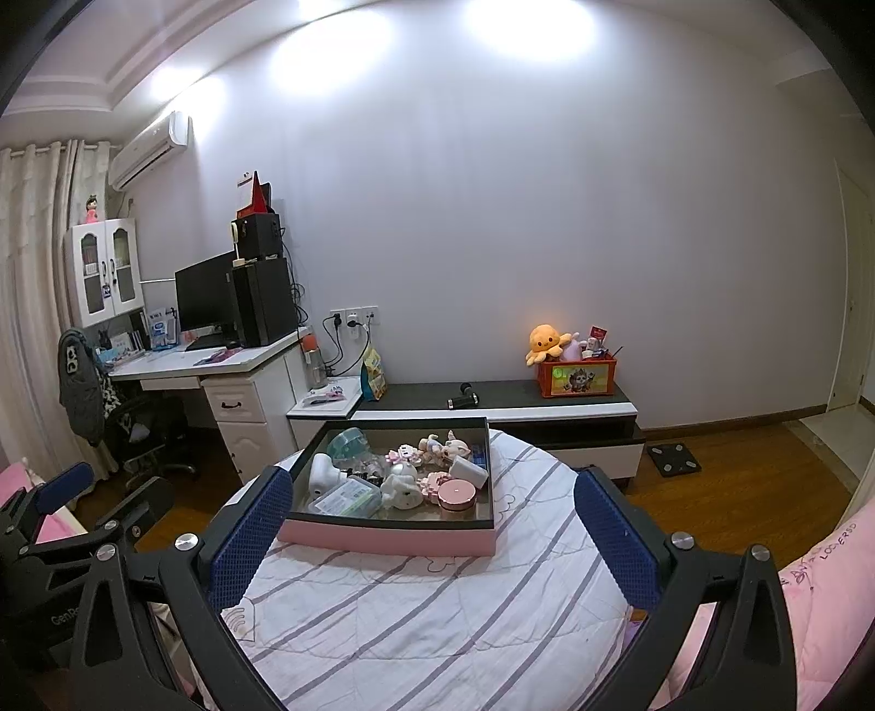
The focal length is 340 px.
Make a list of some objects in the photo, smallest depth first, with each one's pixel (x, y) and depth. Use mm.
1. pink box: [425, 530], 337 mm
2. pink round container: [455, 495], 376 mm
3. clear plastic container: [354, 497], 412 mm
4. white plush toy: [402, 491], 414 mm
5. white plush toy: [324, 476], 442 mm
6. white desk: [250, 394], 1190 mm
7. red storage box: [590, 377], 1309 mm
8. black computer tower: [265, 311], 1328 mm
9. orange octopus plush: [544, 341], 1335 mm
10. black bathroom scale: [673, 459], 1373 mm
11. black computer monitor: [204, 298], 1492 mm

